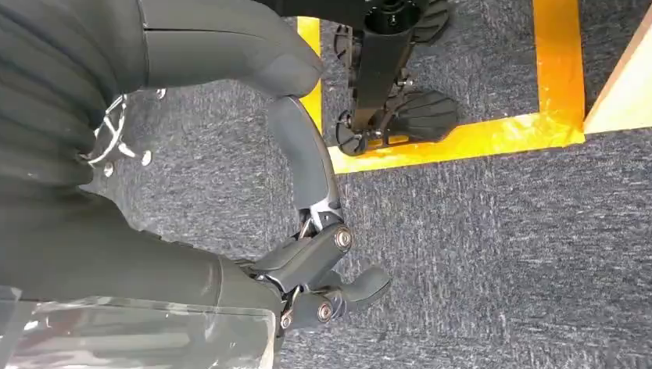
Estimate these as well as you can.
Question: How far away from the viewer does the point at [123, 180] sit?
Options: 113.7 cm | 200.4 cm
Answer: 113.7 cm

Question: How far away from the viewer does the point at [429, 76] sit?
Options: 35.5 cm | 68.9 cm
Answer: 68.9 cm

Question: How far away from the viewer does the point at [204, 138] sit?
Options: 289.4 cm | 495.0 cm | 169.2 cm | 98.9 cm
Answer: 98.9 cm

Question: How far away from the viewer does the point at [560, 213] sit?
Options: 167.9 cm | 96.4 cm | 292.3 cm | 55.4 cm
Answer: 55.4 cm

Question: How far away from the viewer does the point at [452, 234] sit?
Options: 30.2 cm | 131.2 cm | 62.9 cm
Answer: 62.9 cm

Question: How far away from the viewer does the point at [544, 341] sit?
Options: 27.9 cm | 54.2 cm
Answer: 54.2 cm

